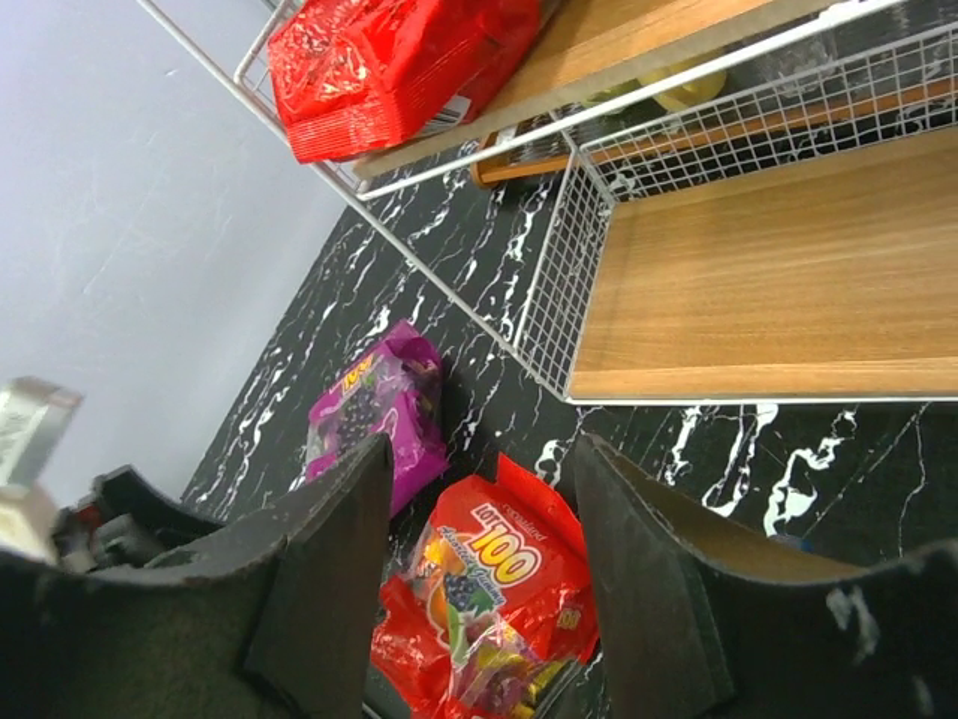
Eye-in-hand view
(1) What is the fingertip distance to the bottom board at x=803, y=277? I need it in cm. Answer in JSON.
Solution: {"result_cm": 32.4}
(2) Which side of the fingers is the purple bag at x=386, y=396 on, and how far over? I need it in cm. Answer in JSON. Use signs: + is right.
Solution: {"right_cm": -8.2}
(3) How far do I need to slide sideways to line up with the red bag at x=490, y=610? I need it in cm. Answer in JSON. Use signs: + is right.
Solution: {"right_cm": 0.5}
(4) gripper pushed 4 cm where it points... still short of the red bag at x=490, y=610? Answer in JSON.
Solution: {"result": false}
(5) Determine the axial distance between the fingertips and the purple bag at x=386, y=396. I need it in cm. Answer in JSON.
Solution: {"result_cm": 22.6}
